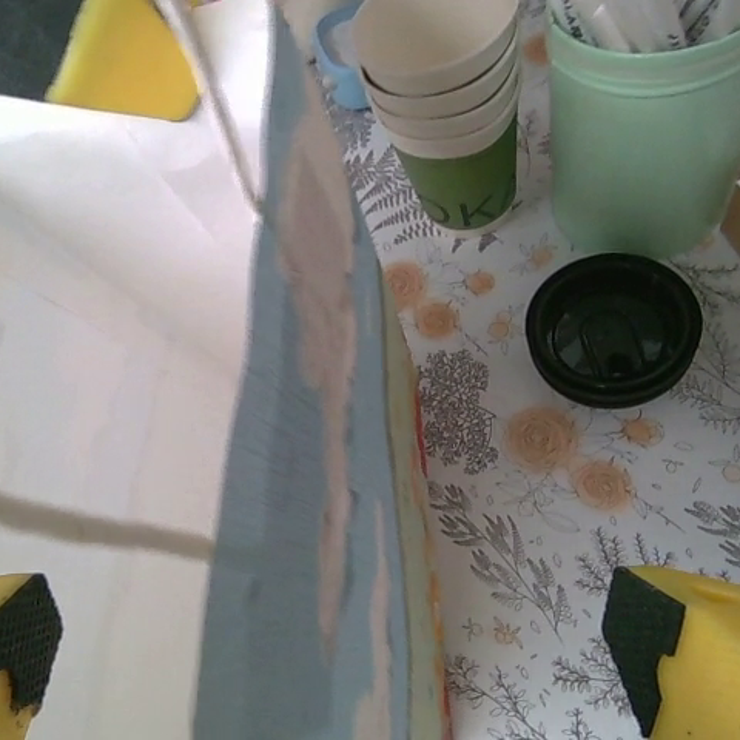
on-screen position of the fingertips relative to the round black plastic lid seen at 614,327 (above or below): below
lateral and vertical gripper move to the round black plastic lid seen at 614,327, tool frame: right 0.169 m / down 0.054 m
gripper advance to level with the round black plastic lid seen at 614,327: 0.256 m
